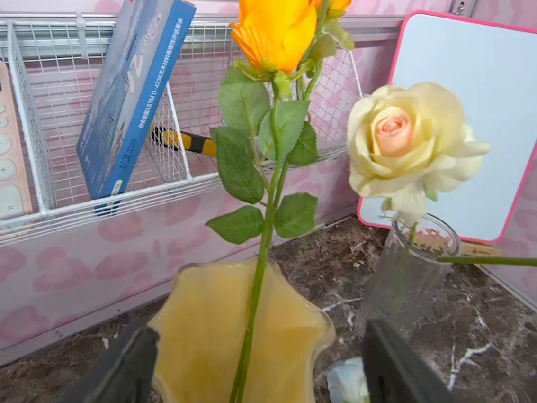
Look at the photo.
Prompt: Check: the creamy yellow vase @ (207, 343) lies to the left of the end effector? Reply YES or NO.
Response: YES

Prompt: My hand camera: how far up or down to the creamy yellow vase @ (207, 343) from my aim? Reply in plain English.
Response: Should be 19.1 centimeters down.

